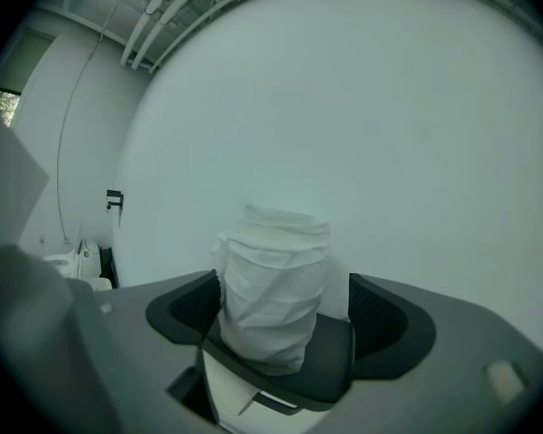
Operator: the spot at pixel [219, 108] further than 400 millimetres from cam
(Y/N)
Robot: N.
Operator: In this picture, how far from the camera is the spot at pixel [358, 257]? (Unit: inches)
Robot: About 4.6 inches from the camera.
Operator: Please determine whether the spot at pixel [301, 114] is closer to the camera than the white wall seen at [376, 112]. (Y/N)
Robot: N.
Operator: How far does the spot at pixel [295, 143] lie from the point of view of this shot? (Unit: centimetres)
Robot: About 14.8 centimetres.
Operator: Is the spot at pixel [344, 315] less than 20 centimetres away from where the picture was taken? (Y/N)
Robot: Y.
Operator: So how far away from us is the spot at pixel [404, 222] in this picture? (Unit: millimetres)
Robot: About 97 millimetres.
